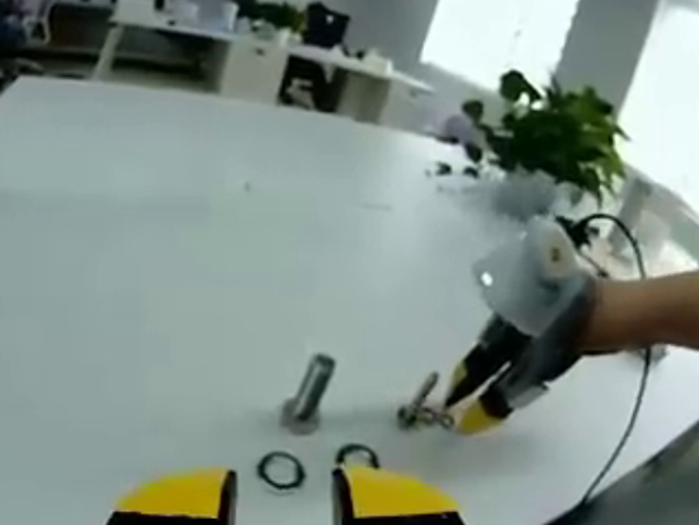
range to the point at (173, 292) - 44.0 cm
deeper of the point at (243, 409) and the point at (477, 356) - The point at (477, 356)
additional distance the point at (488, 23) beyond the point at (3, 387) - 298.8 cm
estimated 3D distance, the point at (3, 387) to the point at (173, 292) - 19.9 cm
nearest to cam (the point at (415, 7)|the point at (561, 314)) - The point at (561, 314)
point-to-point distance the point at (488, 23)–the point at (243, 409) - 373.1 cm
